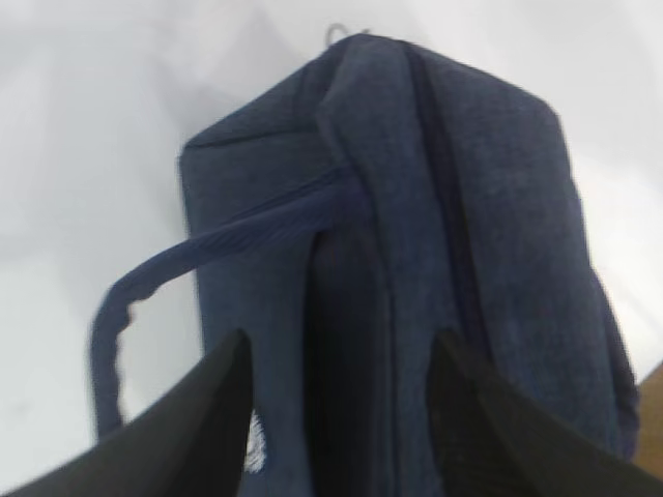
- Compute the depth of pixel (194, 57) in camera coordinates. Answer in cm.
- Looks like 31.5 centimeters.
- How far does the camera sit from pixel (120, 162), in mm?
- Around 302 millimeters.
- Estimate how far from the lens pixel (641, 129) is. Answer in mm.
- Roughly 424 millimeters from the viewpoint.
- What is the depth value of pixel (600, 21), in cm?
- Its depth is about 41.5 centimeters.
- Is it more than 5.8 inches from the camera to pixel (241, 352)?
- No
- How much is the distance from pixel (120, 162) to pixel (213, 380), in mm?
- It's about 244 millimeters.
